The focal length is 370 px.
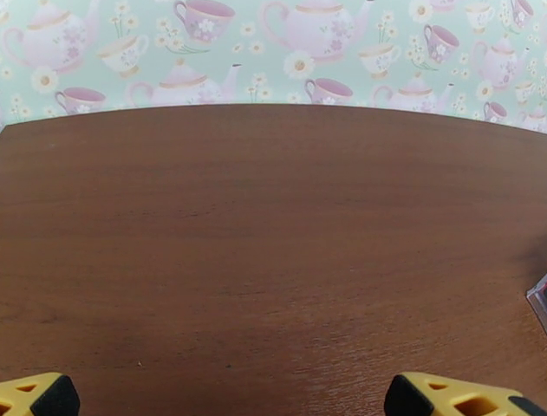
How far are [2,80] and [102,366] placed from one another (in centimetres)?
37.9

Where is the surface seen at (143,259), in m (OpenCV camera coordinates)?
(-0.084, 0.034, 0.226)

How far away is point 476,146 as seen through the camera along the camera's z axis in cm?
40.1

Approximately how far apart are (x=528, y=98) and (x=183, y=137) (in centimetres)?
59.7

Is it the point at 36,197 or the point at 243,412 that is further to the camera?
the point at 36,197

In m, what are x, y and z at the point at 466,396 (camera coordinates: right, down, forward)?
(0.050, 0.046, 0.071)

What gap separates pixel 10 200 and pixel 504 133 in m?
0.613

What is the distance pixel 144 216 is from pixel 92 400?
0.460ft

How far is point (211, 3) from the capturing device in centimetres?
34.8

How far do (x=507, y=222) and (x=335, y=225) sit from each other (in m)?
0.187

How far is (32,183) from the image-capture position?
0.268m

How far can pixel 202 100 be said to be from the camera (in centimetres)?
42.5

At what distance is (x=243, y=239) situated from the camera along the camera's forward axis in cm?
25.0

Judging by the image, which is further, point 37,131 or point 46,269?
point 37,131

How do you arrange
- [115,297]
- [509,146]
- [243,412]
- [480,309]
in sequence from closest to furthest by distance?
[243,412] < [115,297] < [480,309] < [509,146]

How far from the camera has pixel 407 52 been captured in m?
0.428

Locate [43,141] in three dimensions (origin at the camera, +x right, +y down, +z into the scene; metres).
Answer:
(-0.235, -0.070, 0.317)

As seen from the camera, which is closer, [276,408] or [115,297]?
[276,408]

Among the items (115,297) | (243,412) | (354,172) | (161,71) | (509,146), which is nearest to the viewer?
(243,412)

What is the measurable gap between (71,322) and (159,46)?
0.311 metres

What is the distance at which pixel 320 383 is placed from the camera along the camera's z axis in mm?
179

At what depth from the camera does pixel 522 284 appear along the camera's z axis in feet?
0.797

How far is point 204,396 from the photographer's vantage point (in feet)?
0.544
